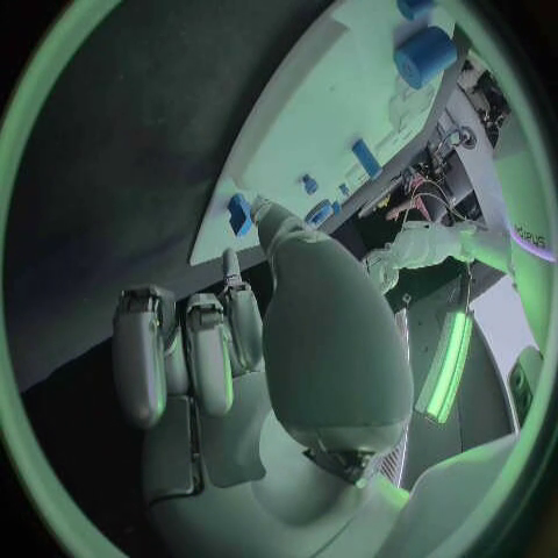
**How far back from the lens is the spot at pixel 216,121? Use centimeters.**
7.1 centimeters

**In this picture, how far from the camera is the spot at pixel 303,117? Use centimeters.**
8.0 centimeters

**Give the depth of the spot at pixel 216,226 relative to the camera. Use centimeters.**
15.4 centimeters

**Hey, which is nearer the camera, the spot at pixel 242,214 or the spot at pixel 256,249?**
the spot at pixel 242,214

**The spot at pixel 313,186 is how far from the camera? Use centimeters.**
14.1 centimeters

